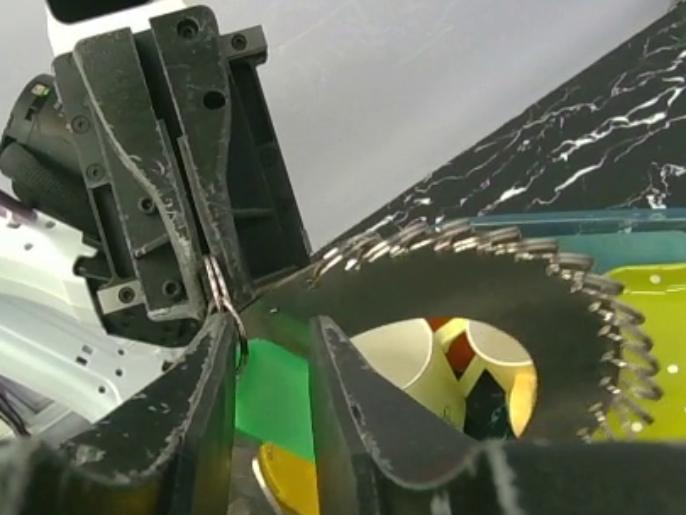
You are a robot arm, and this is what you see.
How far does pixel (373,217) lie from the point of view of this shot? Tell me briefly. The camera is 80.6cm from pixel (373,217).
How far off is pixel (363,78) from whoever took this picture? Tell me briefly. Roughly 79.0cm from the viewpoint.
In terms of distance to the camera, which is greater: pixel (117,66) or pixel (197,226)? Tell me briefly. Pixel (117,66).
camera to pixel (65,327) distance pls
Tell me briefly. Close to 47.2cm.
What is the distance between the camera and pixel (314,36)? Tell me briefly. It's roughly 74.1cm from the lens.
